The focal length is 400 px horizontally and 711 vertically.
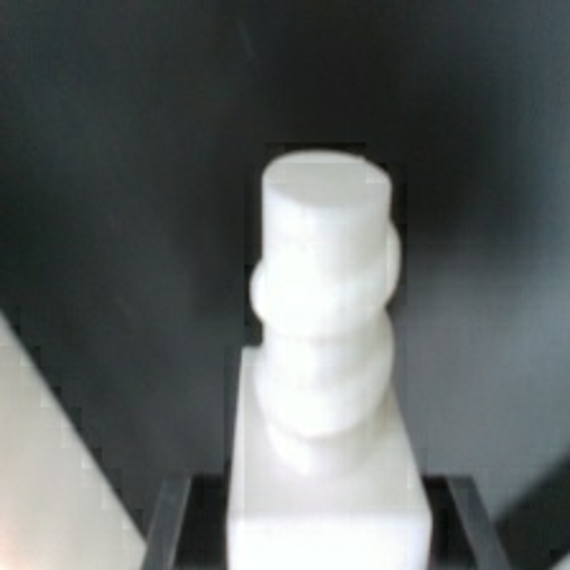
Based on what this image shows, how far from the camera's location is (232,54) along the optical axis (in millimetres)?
85

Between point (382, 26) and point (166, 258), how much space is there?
5.7 centimetres

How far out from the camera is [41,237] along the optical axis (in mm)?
95

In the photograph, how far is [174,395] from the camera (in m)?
0.104

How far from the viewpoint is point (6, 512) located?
0.279ft

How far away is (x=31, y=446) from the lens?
94 millimetres

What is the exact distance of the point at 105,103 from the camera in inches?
3.46

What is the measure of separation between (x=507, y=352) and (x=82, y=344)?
0.106 m

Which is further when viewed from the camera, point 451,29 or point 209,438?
point 209,438

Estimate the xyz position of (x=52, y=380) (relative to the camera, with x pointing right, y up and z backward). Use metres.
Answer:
(-0.061, -0.014, -0.103)

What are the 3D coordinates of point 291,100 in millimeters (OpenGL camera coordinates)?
(1, 22, -87)

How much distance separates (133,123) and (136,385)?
0.038 meters

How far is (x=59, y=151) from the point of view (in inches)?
3.56

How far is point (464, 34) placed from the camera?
84 millimetres

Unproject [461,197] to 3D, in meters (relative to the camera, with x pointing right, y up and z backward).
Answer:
(0.039, 0.011, -0.092)

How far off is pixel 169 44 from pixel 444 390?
7.9cm

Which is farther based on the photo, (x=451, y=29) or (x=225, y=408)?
(x=225, y=408)

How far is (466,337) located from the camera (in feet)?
0.322

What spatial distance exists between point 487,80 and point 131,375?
9.2 centimetres
